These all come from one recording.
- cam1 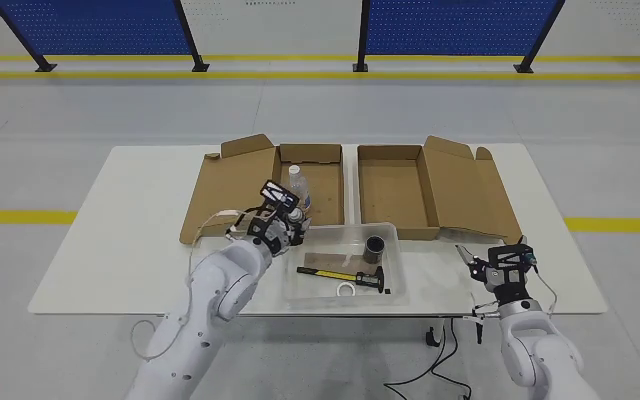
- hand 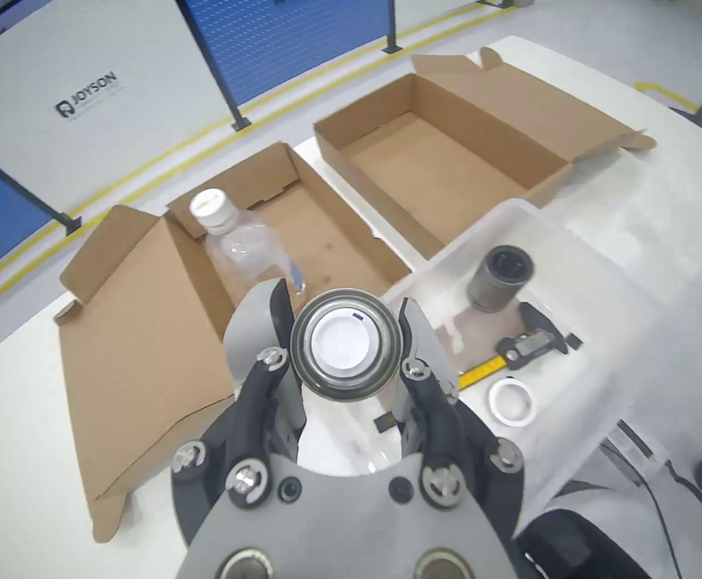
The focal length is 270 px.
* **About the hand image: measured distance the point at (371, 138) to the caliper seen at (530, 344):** 43 centimeters
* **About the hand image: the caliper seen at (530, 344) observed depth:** 29 centimeters
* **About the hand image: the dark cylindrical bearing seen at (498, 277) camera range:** 27 centimeters
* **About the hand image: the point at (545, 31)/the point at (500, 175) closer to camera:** the point at (500, 175)
